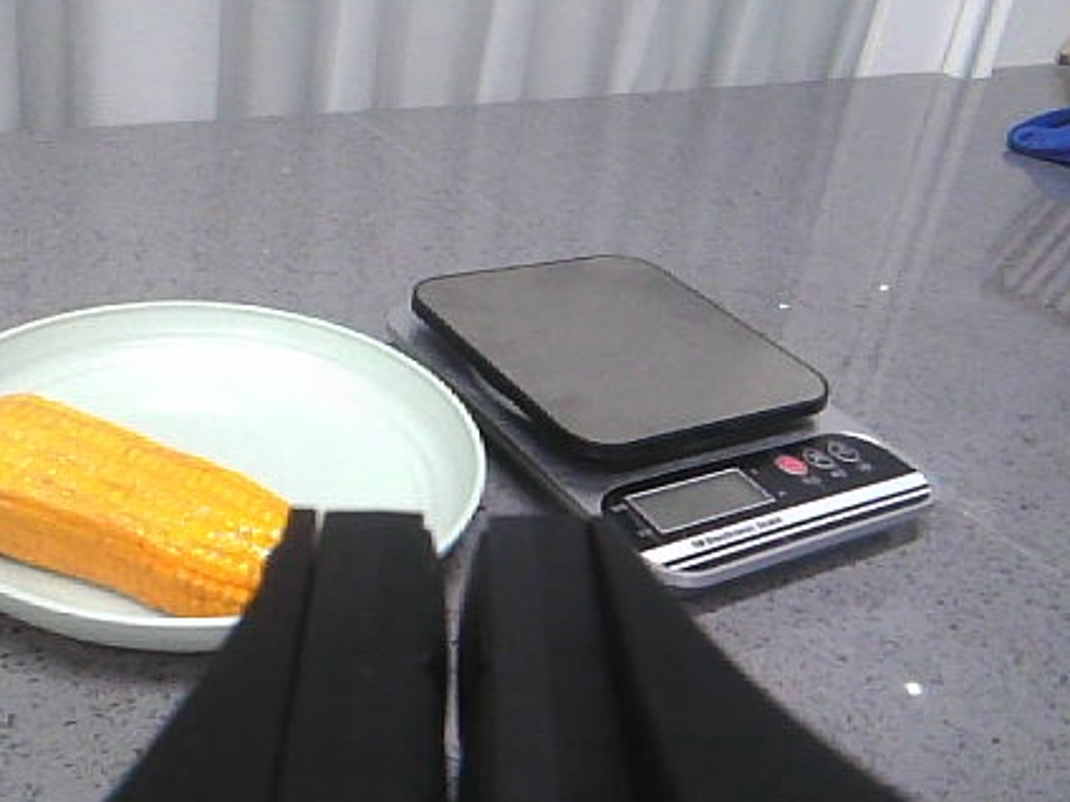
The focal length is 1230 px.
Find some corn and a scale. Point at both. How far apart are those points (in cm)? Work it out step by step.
Corn: pixel (41, 482), depth ≈ 37.4 cm
Scale: pixel (743, 490), depth ≈ 45.1 cm
Difference in the image plane ≈ 22.9 cm
Depth difference = 45.1 − 37.4 = 7.7 cm
Distance = √(difference in the image plane² + depth difference²) = √(22.9² + 7.7²) = 24.2 cm
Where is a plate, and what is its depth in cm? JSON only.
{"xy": [299, 402], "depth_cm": 49.6}
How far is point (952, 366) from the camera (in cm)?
61.0
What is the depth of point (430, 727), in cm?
8.5
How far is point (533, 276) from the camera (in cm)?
57.1
